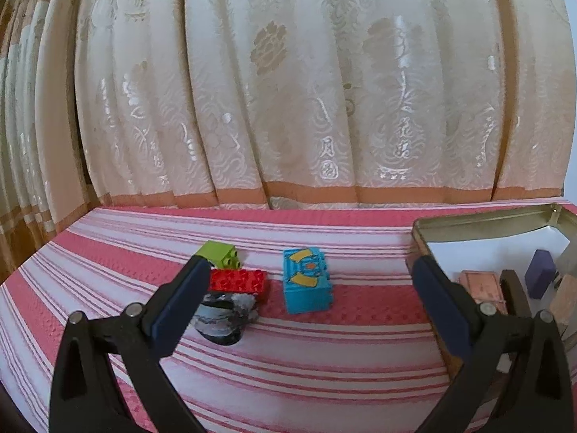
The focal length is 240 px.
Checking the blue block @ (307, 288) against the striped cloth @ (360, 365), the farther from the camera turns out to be the blue block.
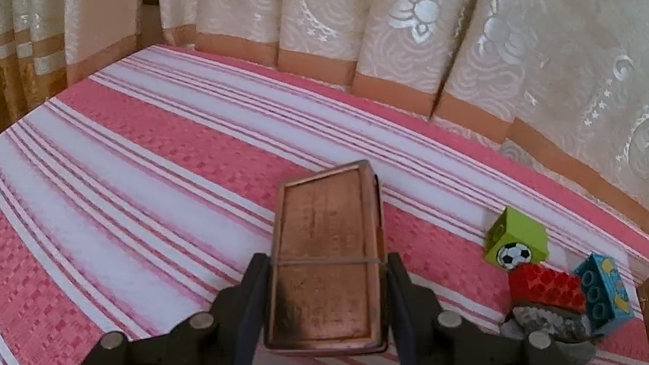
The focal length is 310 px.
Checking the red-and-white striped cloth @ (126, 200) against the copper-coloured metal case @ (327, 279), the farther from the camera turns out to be the red-and-white striped cloth.
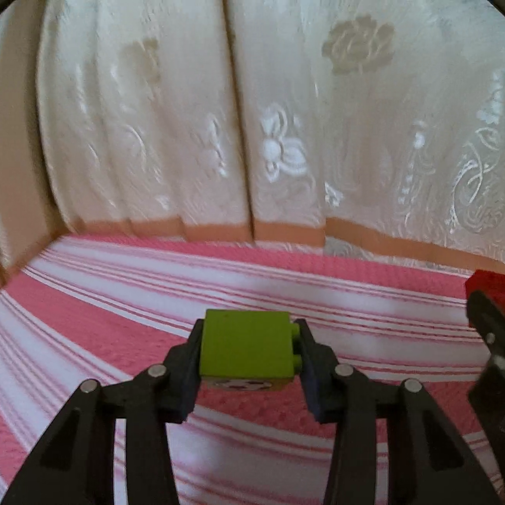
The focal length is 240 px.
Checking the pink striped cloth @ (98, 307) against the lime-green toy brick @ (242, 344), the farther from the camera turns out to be the pink striped cloth.
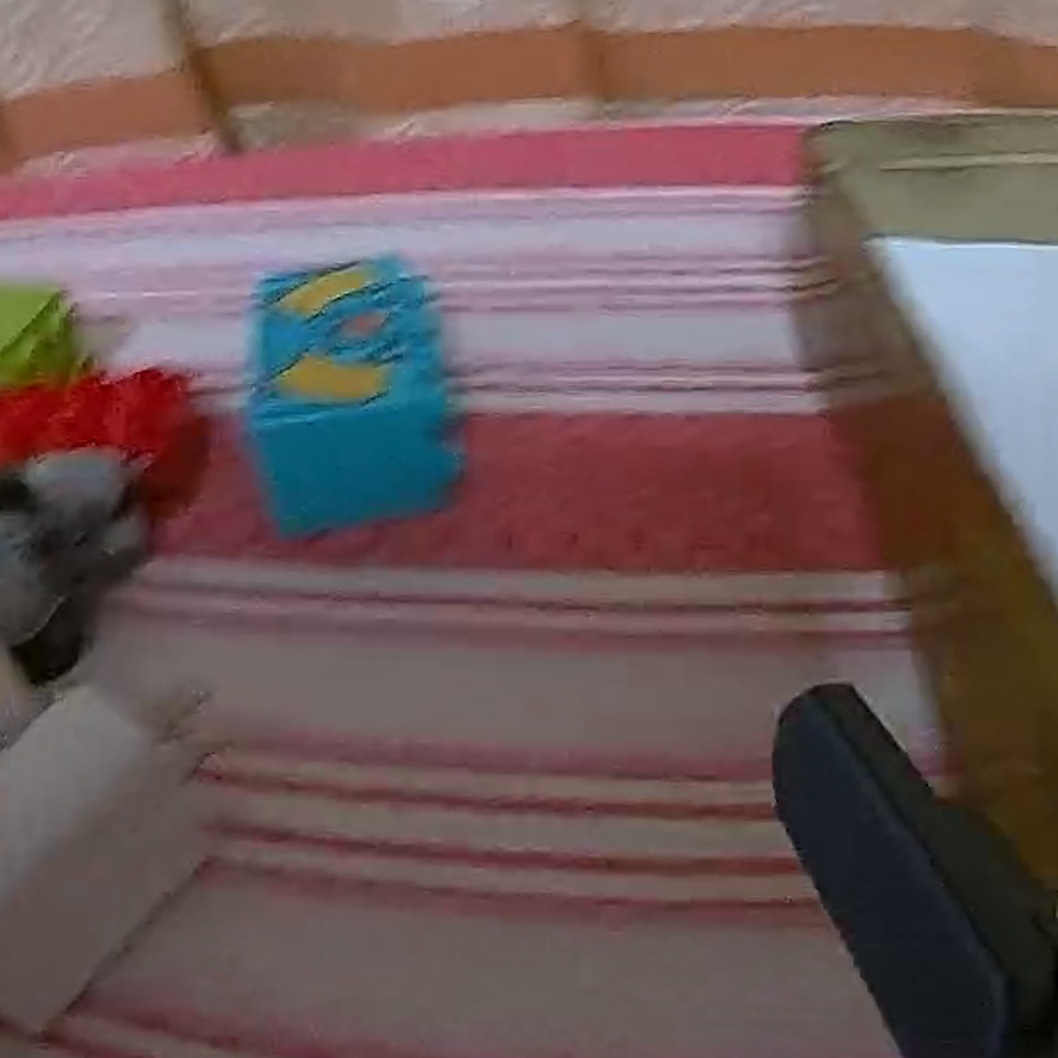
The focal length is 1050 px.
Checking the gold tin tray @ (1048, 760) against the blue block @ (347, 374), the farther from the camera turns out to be the blue block.
